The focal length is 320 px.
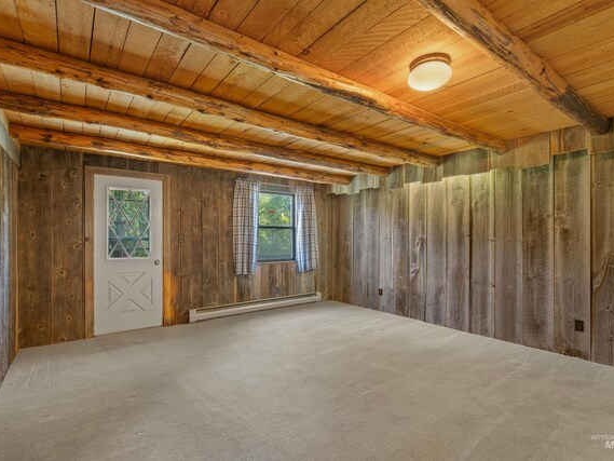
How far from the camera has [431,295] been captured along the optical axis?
462cm

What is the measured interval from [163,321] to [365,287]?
126 inches

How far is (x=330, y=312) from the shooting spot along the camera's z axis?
203 inches

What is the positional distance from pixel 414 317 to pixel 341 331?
1.33 meters

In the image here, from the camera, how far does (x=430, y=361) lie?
10.5 ft

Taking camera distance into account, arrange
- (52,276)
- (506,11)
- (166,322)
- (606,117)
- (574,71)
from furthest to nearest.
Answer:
(166,322) → (52,276) → (606,117) → (574,71) → (506,11)

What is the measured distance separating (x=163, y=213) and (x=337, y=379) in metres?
3.12

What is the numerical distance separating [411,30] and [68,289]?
428 centimetres

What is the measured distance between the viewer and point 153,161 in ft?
14.1

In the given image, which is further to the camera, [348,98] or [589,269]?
[589,269]

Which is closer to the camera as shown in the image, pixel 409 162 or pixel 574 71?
pixel 574 71

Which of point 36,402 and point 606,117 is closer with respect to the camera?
point 36,402

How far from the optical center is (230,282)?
495cm

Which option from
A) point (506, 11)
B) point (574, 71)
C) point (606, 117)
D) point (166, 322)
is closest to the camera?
point (506, 11)

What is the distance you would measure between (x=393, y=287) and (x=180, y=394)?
3540 mm

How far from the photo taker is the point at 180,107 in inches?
104

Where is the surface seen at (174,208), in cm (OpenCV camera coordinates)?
(-185, -30, 445)

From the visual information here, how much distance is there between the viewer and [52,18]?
5.21 ft

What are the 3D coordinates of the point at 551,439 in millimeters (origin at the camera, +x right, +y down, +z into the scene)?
(1466, 1255, 1982)

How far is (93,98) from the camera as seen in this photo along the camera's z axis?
2524mm

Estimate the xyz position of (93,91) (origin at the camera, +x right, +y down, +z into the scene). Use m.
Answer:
(-1.61, -1.04, 2.38)

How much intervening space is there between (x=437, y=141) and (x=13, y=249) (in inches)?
184

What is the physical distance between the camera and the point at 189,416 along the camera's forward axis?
2151 millimetres
